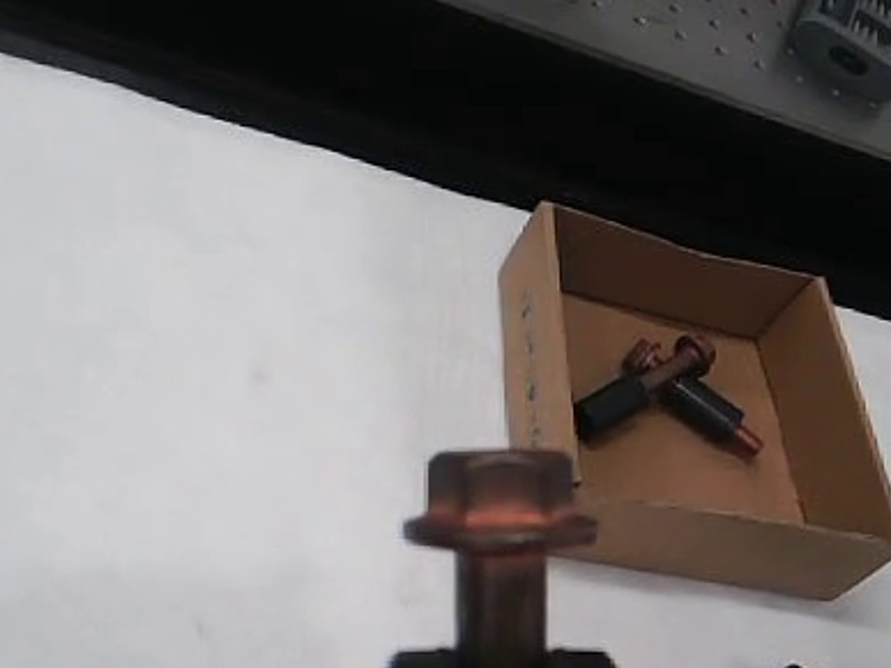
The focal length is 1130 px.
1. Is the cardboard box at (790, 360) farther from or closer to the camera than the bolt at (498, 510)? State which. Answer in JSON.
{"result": "farther"}
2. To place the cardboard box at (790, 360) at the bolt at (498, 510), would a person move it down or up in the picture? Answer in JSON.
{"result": "down"}
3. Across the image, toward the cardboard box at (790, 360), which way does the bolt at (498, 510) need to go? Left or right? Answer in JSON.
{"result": "right"}
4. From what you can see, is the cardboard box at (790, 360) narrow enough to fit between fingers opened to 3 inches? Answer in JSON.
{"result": false}
